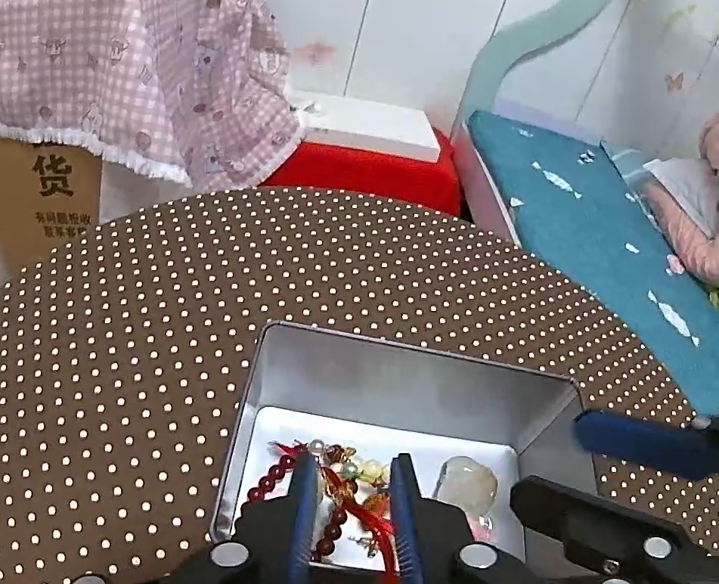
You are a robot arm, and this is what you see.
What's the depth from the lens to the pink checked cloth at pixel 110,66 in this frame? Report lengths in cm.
63.3 centimeters.
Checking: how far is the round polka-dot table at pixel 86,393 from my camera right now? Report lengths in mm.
212 millimeters.
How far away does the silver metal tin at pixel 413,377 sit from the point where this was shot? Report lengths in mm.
201 millimeters.
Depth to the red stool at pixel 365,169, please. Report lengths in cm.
123.2 centimeters.
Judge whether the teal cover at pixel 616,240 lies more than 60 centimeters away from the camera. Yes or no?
Yes.
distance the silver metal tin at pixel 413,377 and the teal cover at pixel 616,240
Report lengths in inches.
42.4 inches.
